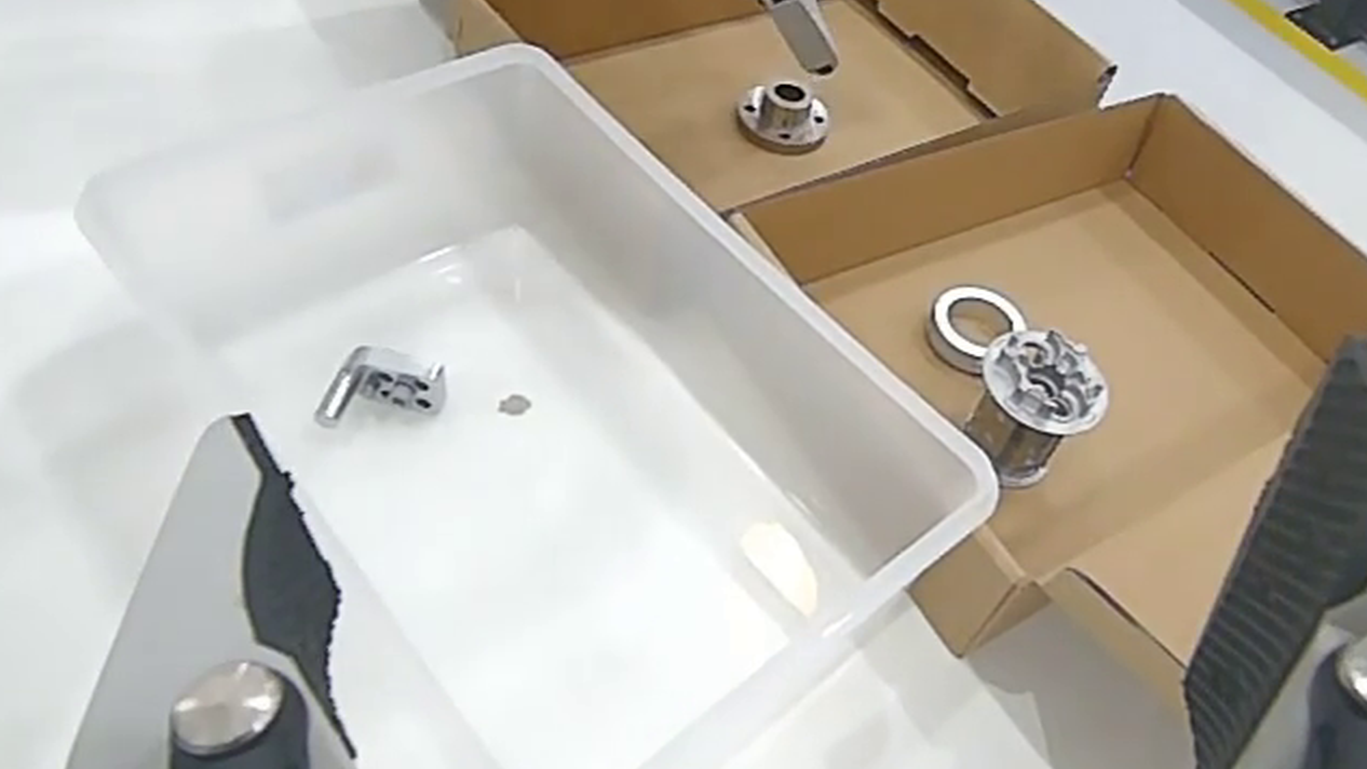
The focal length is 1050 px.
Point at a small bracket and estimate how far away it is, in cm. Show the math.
Location: (387, 392)
Edge pixels: (330, 387), (444, 375)
Size in pixels = sqrt((444 - 330)^2 + (387 - 375)^2) = 115 px
Real size: about 4.5 cm
Depth = focal length * real size / size in pixels = 1050 * 4.5 / 115 = 41.1 cm
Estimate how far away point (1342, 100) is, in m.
1.911
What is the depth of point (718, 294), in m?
0.439
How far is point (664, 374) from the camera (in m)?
0.469
